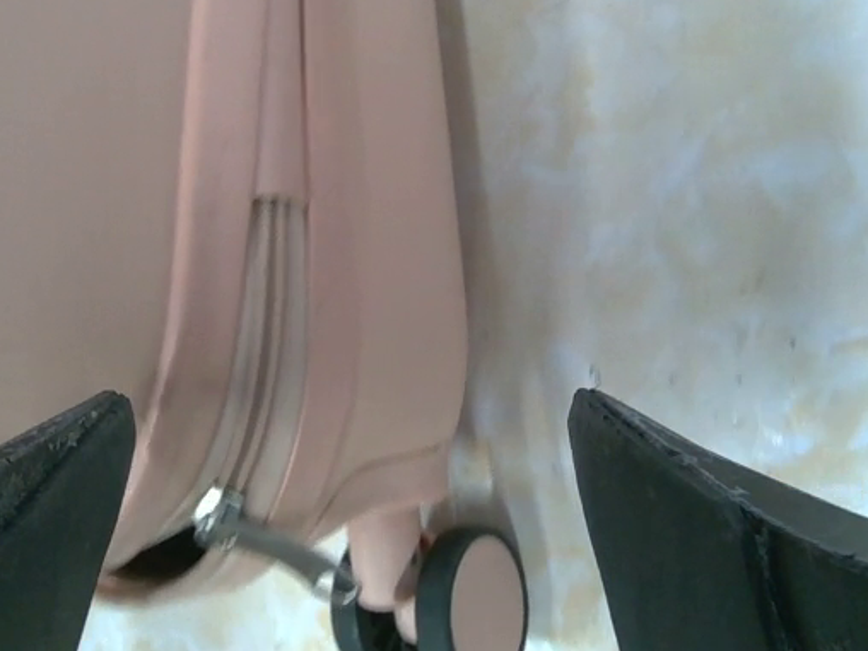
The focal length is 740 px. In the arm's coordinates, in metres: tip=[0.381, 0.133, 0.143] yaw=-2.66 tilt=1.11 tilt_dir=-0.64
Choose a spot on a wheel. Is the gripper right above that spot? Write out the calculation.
Wheel: pixel (472, 598)
Going straight down, the gripper lands at: (606, 387)
Error right in the image: about -0.031 m
Error up in the image: about -0.067 m
Image right, in the arm's axes = (cos(yaw), sin(yaw)) = (cos(-2.66), sin(-2.66)) = (-0.886, -0.463)
Image up, in the arm's axes = (-sin(yaw), cos(yaw)) = (0.463, -0.886)
Move = error right * image right + error up * image up = -0.031 * (-0.886, -0.463) + (-0.067) * (0.463, -0.886) = (-0.004, 0.074) m
Goal = tip + move = (0.381, 0.133) + (-0.004, 0.074) = (0.377, 0.207) m
Distance to move = sqrt((-0.004)^2 + 0.074^2) = 0.074 m
Lined up (within 0.02 m)? 0.074 >= 0.02, so no
